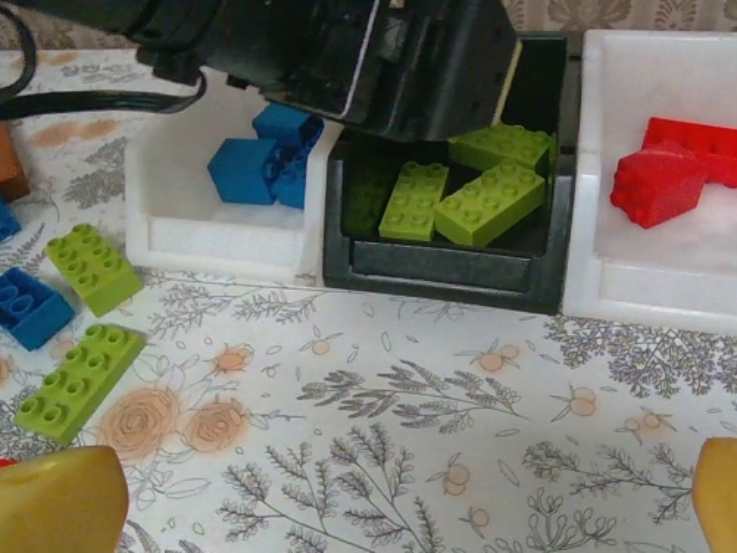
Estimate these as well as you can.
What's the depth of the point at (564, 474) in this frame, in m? approx. 0.244 m
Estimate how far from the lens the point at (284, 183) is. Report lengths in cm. approx. 37.6 cm
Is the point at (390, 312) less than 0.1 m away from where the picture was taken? no
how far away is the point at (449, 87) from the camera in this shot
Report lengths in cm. approx. 20.3 cm
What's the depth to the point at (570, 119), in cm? approx. 28.2 cm
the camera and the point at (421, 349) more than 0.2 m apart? yes
